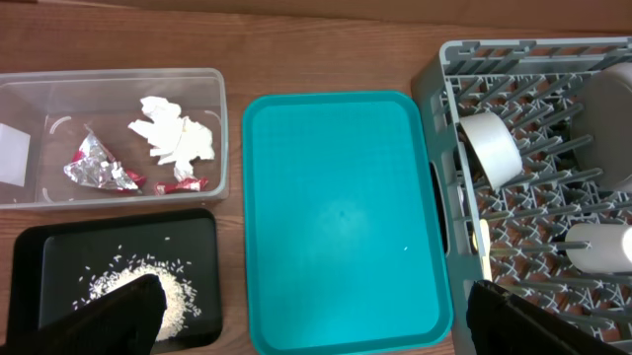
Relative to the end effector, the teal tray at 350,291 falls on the right.
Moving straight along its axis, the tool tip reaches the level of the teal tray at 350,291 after 0.292 metres.
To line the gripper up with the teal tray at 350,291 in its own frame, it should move 0.050 metres to the right and 0.297 metres down.
